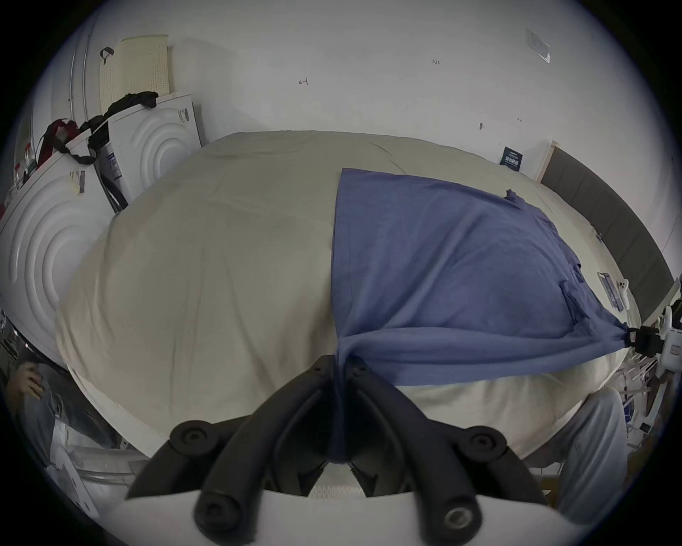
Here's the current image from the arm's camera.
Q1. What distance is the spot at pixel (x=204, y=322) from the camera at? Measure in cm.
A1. about 18.5 centimetres

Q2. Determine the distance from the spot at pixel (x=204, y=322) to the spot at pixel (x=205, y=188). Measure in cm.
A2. about 35.7 centimetres

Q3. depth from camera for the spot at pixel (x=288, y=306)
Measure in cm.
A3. about 20.3 centimetres

